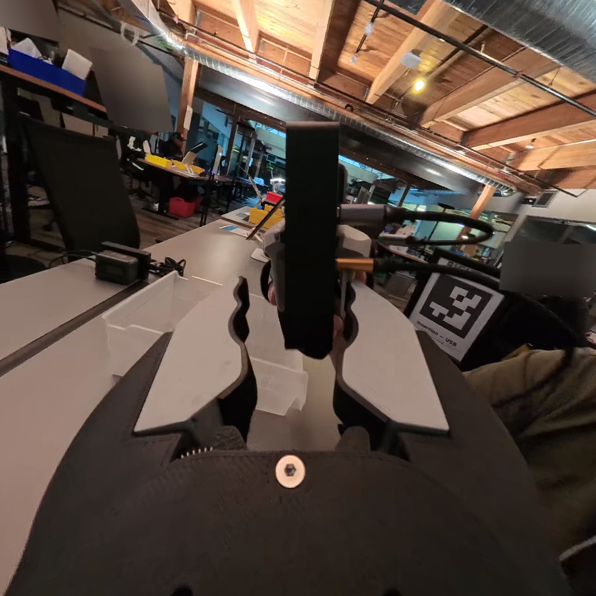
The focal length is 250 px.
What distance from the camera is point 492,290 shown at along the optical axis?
690 mm

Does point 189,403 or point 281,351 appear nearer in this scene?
point 189,403

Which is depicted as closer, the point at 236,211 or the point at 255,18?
the point at 236,211

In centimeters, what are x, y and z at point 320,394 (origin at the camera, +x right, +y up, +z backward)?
(4.2, -18.3, -47.4)

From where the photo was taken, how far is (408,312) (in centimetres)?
86.8

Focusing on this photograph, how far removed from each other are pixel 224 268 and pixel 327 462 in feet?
3.207

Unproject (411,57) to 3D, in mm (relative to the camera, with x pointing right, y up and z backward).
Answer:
(1477, 3126, -3247)

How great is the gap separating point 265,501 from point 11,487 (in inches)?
13.33

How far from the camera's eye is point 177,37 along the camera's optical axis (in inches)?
178.87

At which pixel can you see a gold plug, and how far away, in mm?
(354, 264), 124 mm

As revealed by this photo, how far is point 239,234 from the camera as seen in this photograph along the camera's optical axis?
5.239 feet

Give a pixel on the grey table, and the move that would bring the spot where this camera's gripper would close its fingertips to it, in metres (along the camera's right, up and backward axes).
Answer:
(48, 296), offset (-0.467, -0.007, -0.324)

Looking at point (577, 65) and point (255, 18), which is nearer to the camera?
point (577, 65)

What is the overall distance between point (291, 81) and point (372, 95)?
164.6cm

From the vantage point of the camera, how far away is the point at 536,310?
1078 millimetres

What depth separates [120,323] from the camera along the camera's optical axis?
352mm

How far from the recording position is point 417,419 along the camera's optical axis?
0.206ft

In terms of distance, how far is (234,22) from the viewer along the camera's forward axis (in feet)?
15.097

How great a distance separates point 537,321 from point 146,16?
6236mm

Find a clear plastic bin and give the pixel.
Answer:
(142,309)
